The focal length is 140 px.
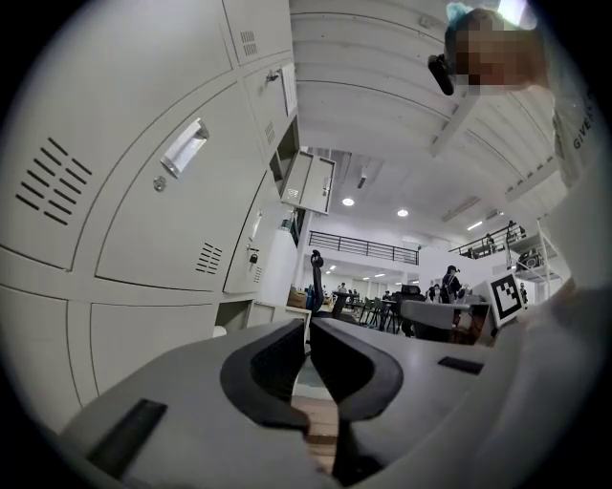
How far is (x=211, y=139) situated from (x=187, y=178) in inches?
3.69

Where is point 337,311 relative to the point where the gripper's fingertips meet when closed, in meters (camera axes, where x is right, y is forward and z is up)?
(0.293, 1.239, -0.623)

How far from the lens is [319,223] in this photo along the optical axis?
5.757 metres

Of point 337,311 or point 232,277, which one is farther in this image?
point 337,311

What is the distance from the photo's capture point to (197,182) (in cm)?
21.4

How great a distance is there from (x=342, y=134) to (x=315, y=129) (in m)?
0.346

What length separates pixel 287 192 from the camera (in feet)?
2.443

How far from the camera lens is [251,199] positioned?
1.389 feet

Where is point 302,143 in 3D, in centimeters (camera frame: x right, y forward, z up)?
(-5.5, 161.6, 128.5)

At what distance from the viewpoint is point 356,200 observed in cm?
566.0

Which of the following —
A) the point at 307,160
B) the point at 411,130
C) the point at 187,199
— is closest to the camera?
the point at 187,199

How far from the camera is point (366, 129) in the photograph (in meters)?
1.435

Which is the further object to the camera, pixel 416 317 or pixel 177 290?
pixel 177 290

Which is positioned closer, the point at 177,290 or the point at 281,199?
the point at 177,290

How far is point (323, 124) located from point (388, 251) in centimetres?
521.1

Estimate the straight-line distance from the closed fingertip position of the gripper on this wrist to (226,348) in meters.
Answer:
0.072

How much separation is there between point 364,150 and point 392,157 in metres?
0.396

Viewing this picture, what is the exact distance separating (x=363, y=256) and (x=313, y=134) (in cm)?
469.4

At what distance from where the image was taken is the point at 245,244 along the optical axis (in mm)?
403

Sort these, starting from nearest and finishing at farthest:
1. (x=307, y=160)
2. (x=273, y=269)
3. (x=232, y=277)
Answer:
(x=232, y=277) < (x=273, y=269) < (x=307, y=160)

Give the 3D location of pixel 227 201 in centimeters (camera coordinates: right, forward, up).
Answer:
(-19.1, 31.3, 10.5)

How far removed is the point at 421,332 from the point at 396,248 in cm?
621.4

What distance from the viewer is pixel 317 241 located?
5.572m

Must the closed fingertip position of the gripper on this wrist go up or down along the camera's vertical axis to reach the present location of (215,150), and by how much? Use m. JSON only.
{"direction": "up", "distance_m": 0.243}

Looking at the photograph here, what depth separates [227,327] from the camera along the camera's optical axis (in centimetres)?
56.4

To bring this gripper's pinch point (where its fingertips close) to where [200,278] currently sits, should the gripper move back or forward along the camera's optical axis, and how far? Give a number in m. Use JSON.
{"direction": "forward", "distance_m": 0.153}

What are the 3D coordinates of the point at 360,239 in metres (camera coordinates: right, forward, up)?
(2.115, 5.445, 0.205)
